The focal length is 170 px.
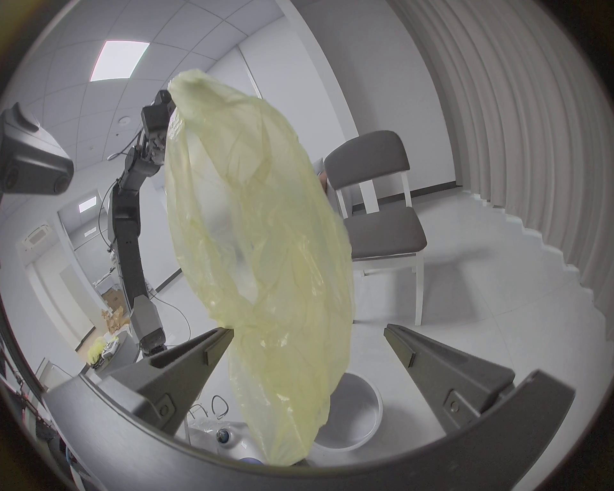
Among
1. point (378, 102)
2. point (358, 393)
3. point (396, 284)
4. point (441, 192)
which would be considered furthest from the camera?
point (441, 192)

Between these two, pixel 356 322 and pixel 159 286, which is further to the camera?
pixel 159 286

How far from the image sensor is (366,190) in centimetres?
132.4

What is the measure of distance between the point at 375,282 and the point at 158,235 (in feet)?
12.684

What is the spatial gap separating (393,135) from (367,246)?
1.665ft

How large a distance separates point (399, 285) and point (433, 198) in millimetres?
1461

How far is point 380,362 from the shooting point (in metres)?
0.552

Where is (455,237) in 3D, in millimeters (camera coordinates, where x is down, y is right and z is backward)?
(-62, 1074, -937)

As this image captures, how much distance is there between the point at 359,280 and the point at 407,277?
307 millimetres

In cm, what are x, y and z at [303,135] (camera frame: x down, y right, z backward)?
(-139.4, -4.5, -183.2)

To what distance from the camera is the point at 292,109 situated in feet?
5.550

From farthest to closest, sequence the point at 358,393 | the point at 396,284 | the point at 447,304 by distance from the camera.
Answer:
1. the point at 396,284
2. the point at 447,304
3. the point at 358,393

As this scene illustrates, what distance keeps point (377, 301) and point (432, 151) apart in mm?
1896

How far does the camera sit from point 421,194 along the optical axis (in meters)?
1.790

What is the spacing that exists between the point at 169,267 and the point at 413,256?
3.947 m

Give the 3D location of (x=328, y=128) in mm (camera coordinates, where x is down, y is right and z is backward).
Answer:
(-1393, 258, -1702)

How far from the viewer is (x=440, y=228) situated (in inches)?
43.58

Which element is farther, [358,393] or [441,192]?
[441,192]

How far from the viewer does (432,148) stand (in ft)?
4.780

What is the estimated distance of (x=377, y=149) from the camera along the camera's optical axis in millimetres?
635

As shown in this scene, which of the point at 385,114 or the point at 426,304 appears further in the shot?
the point at 385,114

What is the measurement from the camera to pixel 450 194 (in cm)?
150.4

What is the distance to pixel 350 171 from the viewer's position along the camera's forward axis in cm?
74.5
